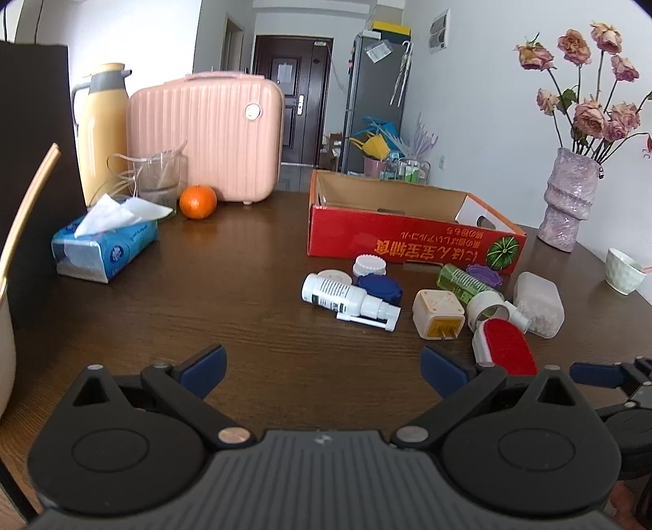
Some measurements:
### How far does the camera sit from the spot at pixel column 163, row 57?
~1.92 meters

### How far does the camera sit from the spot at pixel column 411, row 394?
~0.22 meters

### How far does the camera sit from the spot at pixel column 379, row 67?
~2.47 meters

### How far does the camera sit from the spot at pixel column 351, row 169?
~3.02 meters

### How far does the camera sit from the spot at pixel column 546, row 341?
~0.28 meters

